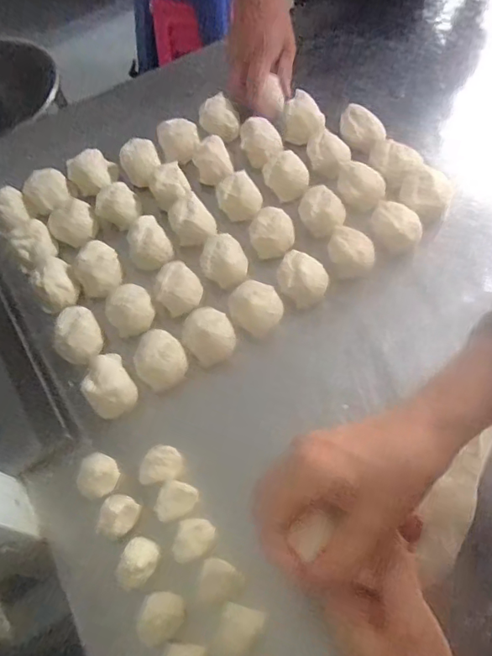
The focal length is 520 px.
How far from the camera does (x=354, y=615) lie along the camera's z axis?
29.7 cm

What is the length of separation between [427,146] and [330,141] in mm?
129

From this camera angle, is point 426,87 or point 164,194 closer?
point 164,194

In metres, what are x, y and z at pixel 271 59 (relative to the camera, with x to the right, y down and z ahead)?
(0.031, -0.327, 0.635)

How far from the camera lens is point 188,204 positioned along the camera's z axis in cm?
55.4

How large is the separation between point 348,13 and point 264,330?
51.4 cm

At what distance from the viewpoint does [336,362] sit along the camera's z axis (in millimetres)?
498

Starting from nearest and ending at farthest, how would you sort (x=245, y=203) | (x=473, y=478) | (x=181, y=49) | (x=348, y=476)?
(x=348, y=476) → (x=473, y=478) → (x=245, y=203) → (x=181, y=49)

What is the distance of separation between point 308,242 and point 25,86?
1.110m

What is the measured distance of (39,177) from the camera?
23.51 inches

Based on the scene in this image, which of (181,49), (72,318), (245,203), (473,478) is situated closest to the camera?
(473,478)

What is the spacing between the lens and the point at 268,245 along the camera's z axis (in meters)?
0.538

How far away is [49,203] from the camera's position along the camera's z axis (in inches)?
23.21

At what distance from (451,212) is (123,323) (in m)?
0.365

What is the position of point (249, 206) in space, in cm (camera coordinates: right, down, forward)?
(0.4, -13.2, 56.7)

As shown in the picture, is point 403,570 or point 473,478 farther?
point 473,478

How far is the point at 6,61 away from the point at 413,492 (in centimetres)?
141.1

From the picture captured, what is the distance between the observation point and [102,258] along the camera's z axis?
0.540 m

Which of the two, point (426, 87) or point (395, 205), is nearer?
point (395, 205)

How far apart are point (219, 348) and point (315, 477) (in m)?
0.217

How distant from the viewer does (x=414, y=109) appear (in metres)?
0.654

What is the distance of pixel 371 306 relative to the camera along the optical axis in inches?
20.64

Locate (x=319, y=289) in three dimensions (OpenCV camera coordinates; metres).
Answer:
(0.071, -0.037, 0.506)
